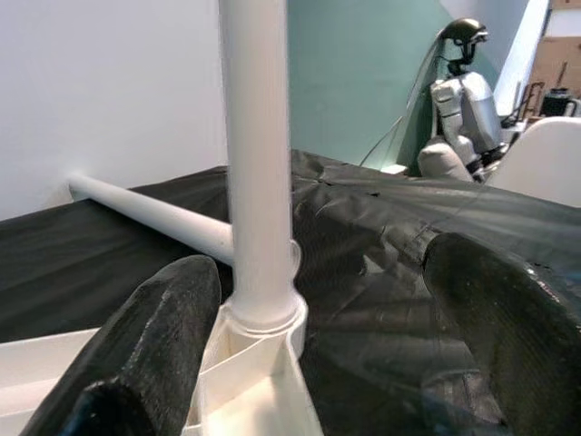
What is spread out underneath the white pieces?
a black sheet or cloth
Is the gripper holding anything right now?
No, its dark fingers are open and not clearly gripping anything.
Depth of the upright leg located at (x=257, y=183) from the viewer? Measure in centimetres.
21.5 cm.
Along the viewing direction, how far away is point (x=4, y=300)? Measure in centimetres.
32.4 cm.
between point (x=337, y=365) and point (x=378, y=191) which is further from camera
Point (x=378, y=191).
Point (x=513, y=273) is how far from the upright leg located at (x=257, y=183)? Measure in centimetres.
16.1 cm.
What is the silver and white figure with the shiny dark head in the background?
a humanoid robot
